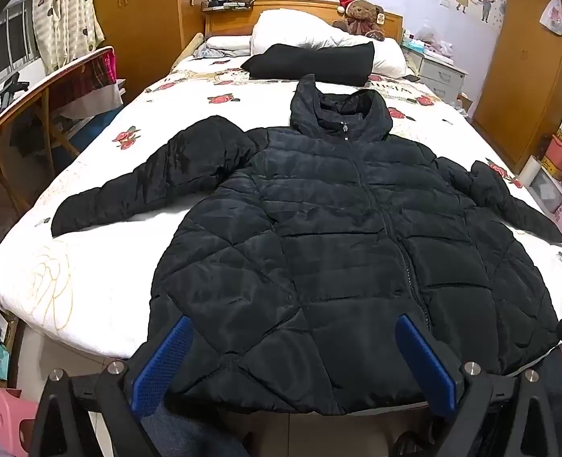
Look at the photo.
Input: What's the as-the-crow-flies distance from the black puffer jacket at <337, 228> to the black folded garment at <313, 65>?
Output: roughly 36 in
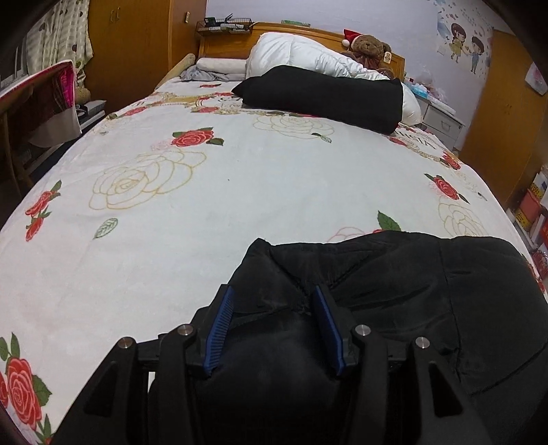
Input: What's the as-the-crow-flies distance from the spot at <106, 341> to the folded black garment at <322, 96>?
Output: roughly 27 in
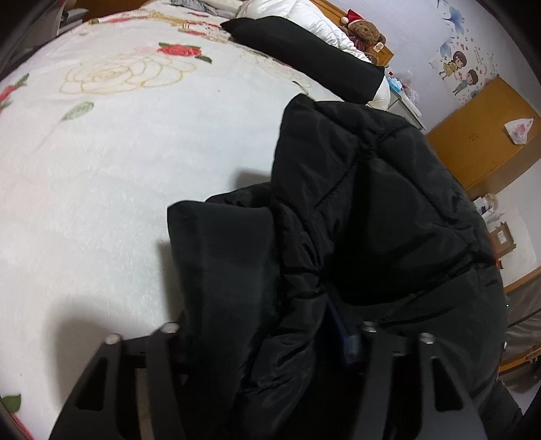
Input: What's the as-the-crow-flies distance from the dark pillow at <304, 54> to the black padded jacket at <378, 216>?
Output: roughly 24 in
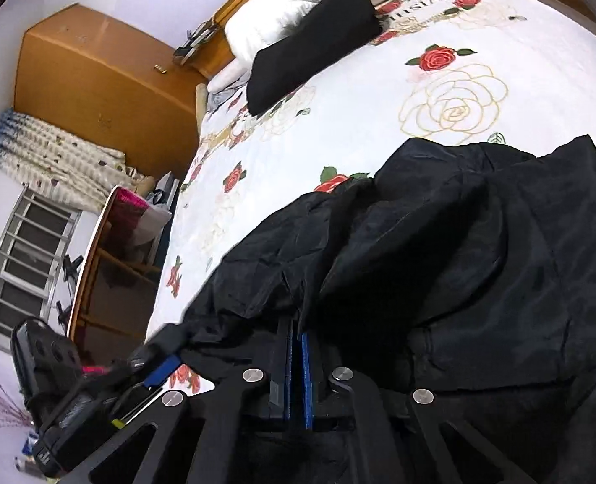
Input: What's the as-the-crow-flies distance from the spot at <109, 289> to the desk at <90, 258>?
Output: roughly 26 in
